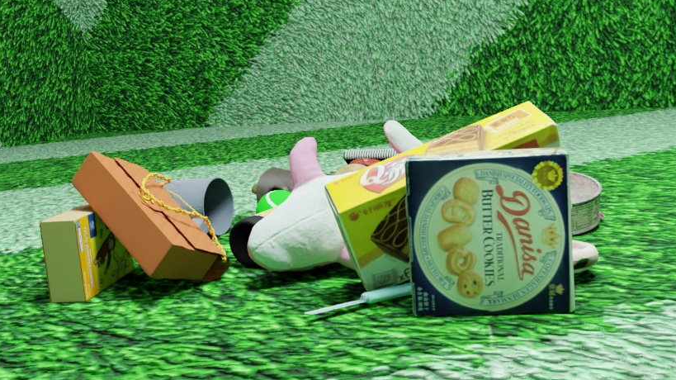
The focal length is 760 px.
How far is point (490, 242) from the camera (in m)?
0.662
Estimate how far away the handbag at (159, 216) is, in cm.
85.6
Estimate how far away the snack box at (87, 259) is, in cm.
86.1
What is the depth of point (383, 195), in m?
0.731
